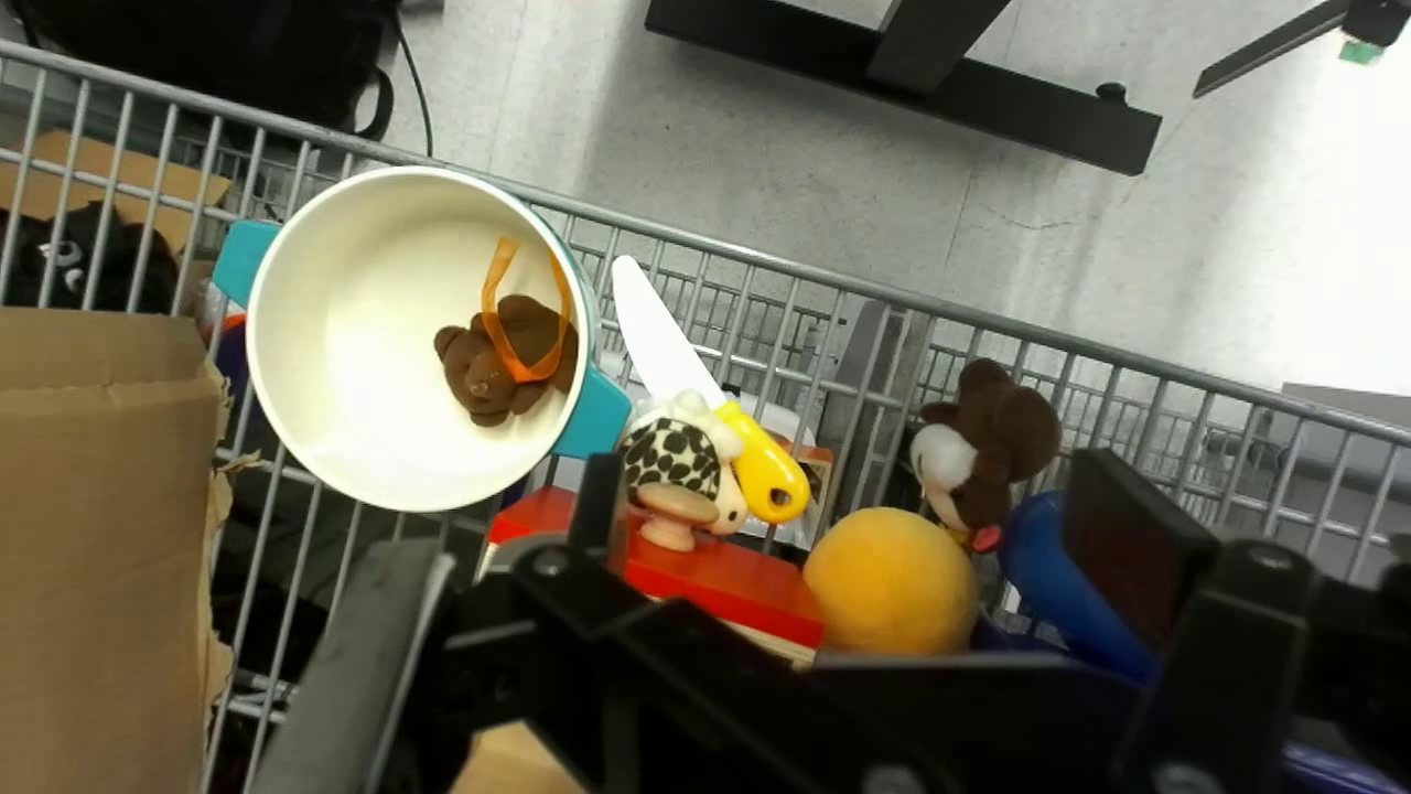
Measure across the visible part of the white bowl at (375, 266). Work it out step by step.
Actual size ≈ 12.3 cm
Edges: (349, 494), (483, 182)
Size in the image = √((483 − 349)² + (494 − 182)²) = 340 px
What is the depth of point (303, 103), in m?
0.99
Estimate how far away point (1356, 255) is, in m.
1.03
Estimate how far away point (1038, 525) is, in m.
0.31
